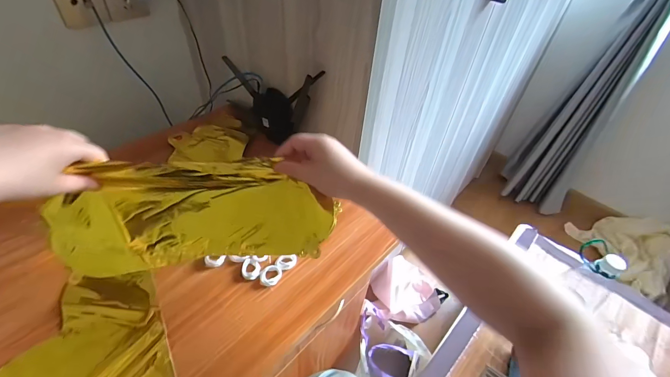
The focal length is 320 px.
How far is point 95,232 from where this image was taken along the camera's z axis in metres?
0.406

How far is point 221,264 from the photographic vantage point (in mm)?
495

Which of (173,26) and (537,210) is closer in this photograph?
(173,26)

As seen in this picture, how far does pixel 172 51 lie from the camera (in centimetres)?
81.7

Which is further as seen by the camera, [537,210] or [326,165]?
[537,210]

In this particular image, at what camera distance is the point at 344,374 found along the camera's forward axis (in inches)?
23.32

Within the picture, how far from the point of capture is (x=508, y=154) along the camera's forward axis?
5.320ft

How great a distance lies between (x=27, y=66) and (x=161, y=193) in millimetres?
767

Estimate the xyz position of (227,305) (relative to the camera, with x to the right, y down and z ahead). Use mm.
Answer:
(-154, 168, 457)

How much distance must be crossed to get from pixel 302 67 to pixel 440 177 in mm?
734

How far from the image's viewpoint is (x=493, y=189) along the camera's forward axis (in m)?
1.727

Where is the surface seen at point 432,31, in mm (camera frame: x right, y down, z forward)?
(168, -270, 550)

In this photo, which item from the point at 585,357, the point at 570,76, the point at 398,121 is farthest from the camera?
the point at 570,76

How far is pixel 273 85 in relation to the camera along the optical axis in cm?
65.0

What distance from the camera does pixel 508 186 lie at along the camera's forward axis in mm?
1577

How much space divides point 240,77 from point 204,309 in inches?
19.31

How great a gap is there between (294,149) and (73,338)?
1.227 ft

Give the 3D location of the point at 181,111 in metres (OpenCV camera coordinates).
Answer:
(-0.431, -0.217, 0.895)

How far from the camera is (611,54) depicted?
112.1cm

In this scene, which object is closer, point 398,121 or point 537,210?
point 398,121

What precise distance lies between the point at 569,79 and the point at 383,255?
1246 millimetres

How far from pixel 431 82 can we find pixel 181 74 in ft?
2.124

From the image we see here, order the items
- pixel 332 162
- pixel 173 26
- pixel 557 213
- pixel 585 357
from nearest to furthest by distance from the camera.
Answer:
pixel 585 357, pixel 332 162, pixel 173 26, pixel 557 213
